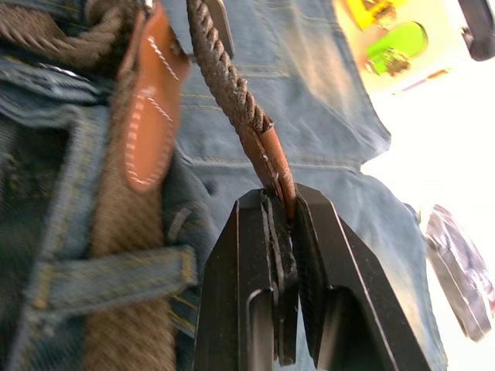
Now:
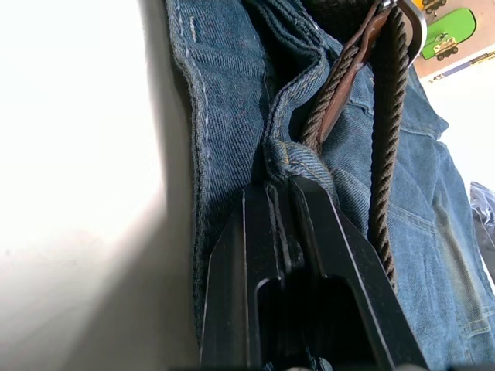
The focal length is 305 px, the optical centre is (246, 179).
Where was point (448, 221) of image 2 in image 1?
hidden
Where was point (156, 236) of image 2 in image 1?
out of view
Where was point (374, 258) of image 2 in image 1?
on the gripper
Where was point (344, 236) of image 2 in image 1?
on the gripper
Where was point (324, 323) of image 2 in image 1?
on the gripper
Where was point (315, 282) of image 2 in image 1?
on the gripper
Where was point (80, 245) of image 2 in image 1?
out of view
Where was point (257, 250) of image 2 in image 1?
on the gripper
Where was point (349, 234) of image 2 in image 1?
on the gripper
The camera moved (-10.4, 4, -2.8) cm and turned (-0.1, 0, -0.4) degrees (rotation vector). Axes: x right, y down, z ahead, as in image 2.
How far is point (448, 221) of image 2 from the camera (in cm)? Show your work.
Same point in image 1: hidden, so can't triangulate
Estimated depth ≈ 28.7 cm
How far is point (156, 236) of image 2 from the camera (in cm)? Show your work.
Same point in image 1: out of view, so can't triangulate
Estimated depth ≈ 9.2 cm
